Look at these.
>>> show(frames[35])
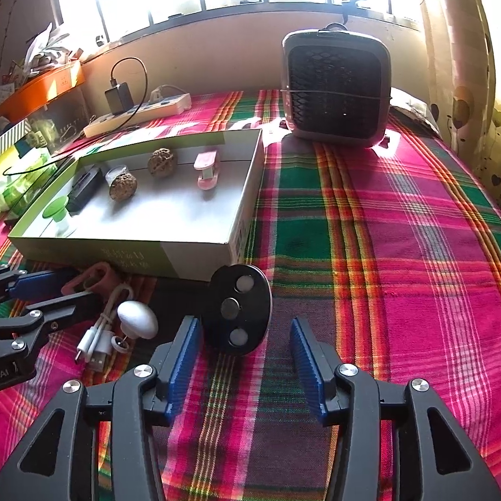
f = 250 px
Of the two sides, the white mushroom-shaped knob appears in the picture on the left.
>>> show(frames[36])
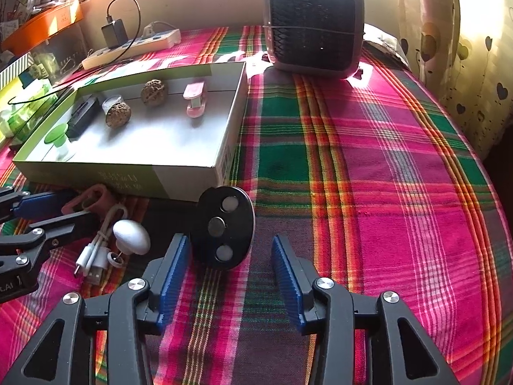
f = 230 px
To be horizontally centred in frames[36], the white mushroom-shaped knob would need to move right.
